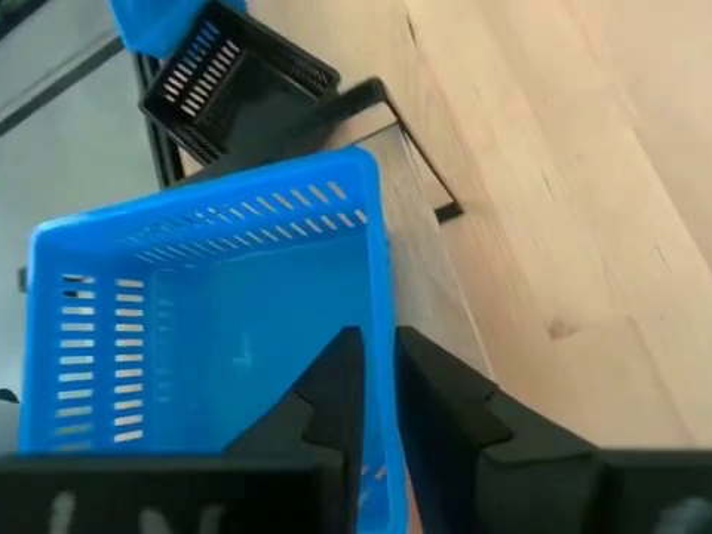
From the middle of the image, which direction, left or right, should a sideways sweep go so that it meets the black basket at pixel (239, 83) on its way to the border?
Left.
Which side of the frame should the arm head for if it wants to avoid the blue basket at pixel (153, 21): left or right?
Right.
